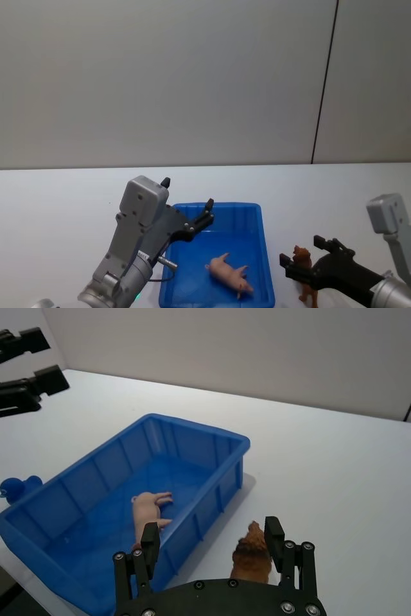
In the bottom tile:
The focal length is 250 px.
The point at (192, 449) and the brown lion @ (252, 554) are 20.2 cm apart.
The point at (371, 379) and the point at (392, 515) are 24.3 cm apart.
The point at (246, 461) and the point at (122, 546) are 21.2 cm apart.
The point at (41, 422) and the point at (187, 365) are 36.2 cm apart.
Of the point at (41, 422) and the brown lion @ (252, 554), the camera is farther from the point at (41, 422).
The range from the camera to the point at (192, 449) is 37.3 cm.
